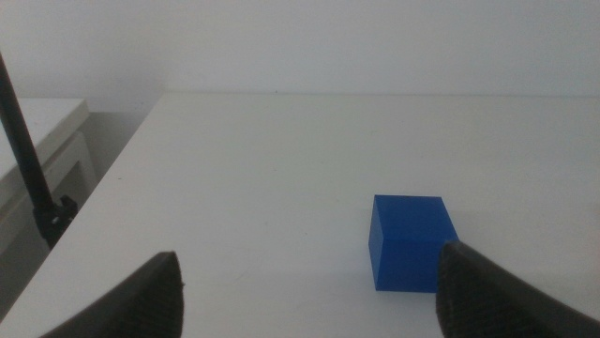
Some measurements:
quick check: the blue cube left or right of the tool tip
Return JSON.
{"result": "right"}
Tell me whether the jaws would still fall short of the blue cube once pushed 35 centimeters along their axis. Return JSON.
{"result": false}
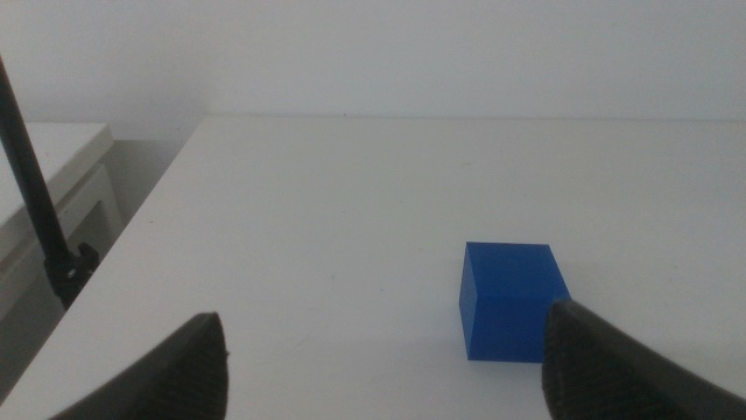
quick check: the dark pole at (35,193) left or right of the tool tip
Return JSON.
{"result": "left"}
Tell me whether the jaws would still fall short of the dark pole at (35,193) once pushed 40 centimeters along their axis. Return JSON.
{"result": false}
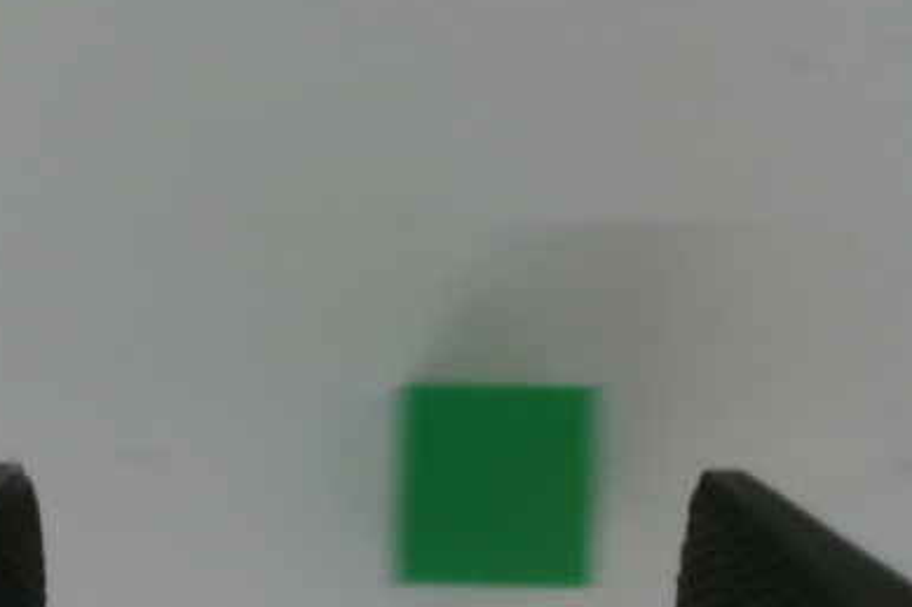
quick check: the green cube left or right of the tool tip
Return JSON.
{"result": "right"}
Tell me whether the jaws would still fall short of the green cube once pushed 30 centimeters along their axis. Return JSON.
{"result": false}
